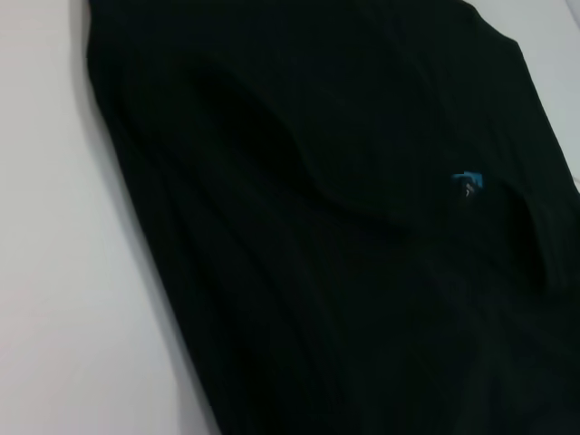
If you measured from the camera, would the spot at pixel (573, 43) or the spot at pixel (175, 149) be closer?
=> spot at pixel (175, 149)
Could you work out the distance between the spot at pixel (62, 73) and the spot at pixel (186, 312)? In mm, please.
=> 102
the depth at the spot at pixel (575, 139)? In mm, please.
=> 648
